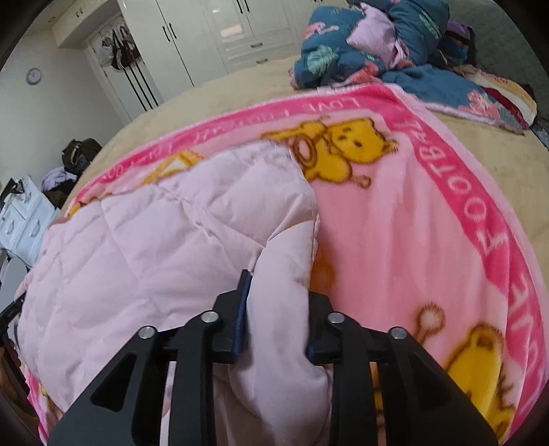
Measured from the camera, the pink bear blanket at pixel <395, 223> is 18.3 cm away.
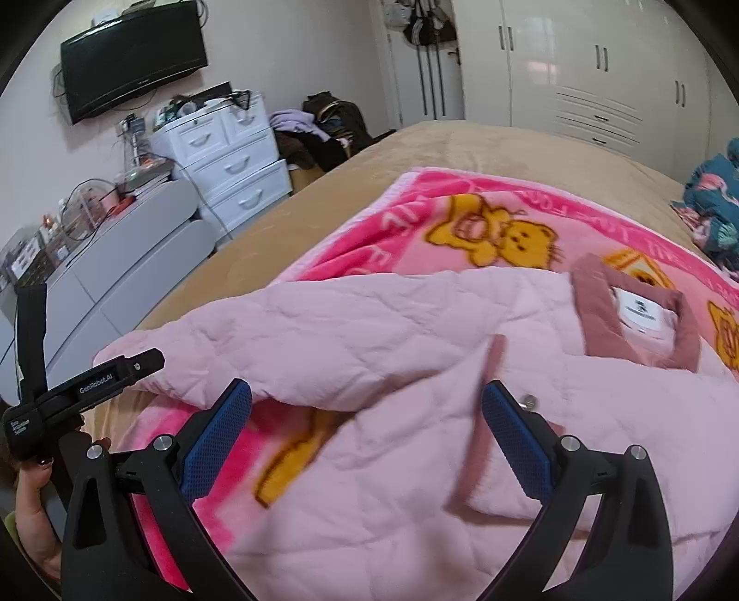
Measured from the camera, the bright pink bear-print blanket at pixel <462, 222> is 44.7 cm away.
